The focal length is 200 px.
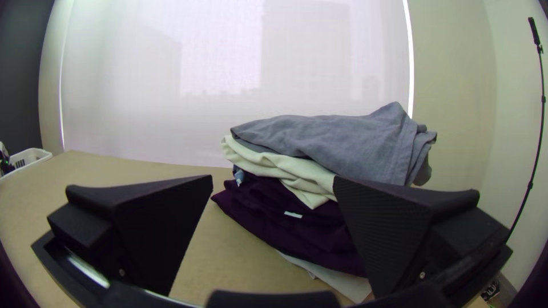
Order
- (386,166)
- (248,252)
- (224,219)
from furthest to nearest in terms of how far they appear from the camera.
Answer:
(224,219) → (248,252) → (386,166)

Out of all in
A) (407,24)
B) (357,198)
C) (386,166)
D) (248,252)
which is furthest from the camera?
(407,24)

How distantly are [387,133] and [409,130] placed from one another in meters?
0.030

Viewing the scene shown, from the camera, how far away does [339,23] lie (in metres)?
0.609

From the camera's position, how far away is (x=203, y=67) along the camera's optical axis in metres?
0.632

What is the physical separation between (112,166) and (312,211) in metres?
0.625

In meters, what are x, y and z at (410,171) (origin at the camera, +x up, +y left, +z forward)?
(-0.040, -0.134, 0.156)

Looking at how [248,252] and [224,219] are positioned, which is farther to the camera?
[224,219]

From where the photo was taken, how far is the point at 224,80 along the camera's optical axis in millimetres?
642

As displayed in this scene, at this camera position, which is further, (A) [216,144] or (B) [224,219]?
(A) [216,144]

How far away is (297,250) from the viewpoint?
20.6 centimetres

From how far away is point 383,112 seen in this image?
0.265m

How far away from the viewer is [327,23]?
0.609 meters

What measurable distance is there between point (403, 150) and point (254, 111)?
1.768ft

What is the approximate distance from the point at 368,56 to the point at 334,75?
162 mm

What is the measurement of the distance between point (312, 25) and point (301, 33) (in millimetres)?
55

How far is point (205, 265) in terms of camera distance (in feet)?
0.658

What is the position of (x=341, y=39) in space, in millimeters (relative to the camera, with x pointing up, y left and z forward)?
(329, -240, 620)

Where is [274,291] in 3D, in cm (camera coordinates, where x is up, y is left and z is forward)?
(-18.4, 0.0, 16.9)

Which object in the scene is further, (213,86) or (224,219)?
(213,86)

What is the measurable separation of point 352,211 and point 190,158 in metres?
0.701

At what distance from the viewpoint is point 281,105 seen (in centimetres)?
65.9

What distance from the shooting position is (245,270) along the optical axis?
0.659ft
